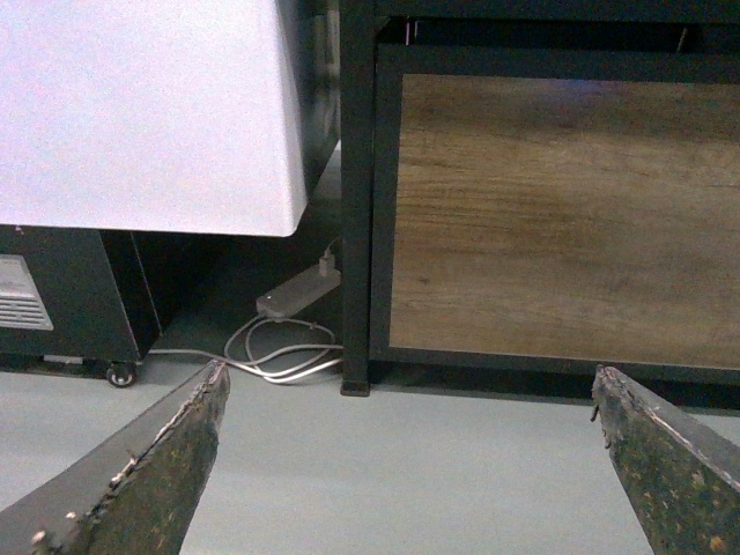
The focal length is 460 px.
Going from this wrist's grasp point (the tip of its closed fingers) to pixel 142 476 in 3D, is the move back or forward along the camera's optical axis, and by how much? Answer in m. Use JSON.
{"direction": "back", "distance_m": 0.033}

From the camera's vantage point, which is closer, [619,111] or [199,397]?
[199,397]

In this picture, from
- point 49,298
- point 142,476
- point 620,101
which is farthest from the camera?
point 49,298

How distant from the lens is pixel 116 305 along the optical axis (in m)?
0.74

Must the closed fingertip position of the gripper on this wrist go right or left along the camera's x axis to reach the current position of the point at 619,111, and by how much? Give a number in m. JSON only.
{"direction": "right", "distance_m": 0.265}

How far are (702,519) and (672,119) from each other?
0.56 metres

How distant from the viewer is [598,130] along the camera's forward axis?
0.52m

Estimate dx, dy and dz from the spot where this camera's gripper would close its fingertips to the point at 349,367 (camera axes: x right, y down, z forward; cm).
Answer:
(-4.4, 11.8, 66.6)

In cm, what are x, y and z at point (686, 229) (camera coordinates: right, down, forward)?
(39.0, -6.6, 56.6)

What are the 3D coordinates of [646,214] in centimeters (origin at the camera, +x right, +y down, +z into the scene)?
(33.8, -8.4, 56.1)

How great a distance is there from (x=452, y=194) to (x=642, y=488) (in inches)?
20.15

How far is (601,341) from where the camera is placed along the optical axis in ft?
2.19

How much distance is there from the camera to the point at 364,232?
0.61 meters

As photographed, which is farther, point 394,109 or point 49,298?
point 49,298

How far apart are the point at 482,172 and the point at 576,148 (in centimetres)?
10.8

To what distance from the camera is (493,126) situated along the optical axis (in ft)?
1.72

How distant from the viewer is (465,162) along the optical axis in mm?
550

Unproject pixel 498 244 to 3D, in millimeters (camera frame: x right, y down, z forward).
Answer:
(167, -50, 603)

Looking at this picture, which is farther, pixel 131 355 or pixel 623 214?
pixel 131 355

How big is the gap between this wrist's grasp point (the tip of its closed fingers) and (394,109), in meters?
0.48

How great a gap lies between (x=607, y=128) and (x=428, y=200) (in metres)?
0.22

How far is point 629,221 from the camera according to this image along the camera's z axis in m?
0.57

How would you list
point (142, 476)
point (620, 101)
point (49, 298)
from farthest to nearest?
1. point (49, 298)
2. point (620, 101)
3. point (142, 476)

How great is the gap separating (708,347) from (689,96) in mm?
362

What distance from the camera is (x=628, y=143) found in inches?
20.47

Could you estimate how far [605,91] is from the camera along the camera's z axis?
0.50 metres
